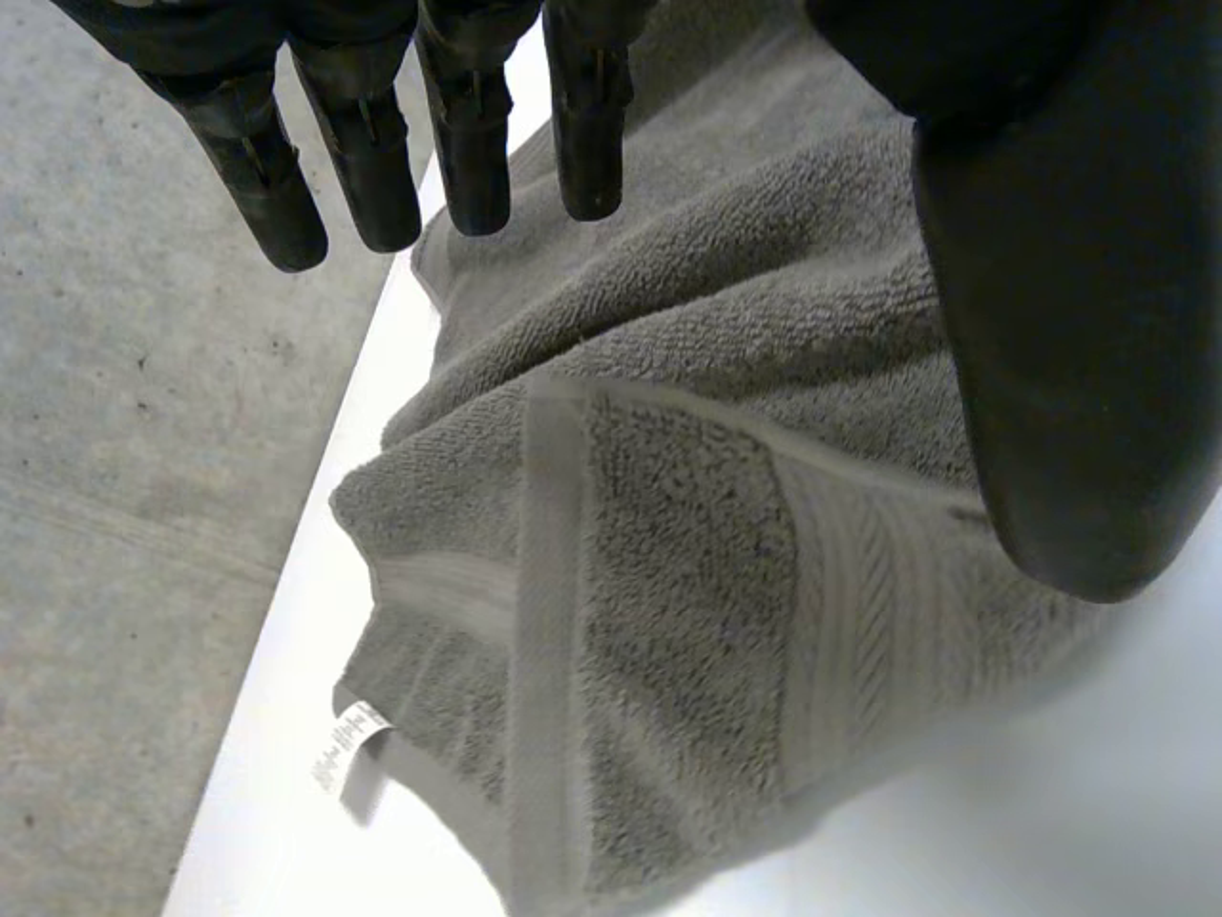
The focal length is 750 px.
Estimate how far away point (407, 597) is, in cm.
39.0
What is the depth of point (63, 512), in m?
0.565
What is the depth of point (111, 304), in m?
0.633
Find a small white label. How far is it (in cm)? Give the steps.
Position in the image: (358, 721)
Opposite edges: (317, 781), (374, 709)
Span in pixels = sqrt((374 - 317)^2 + (781 - 709)^2) = 92 px
Physical span: about 4.1 cm
Depth = focal length * physical span / span in pixels = 750 * 4.1 / 92 = 33.4 cm
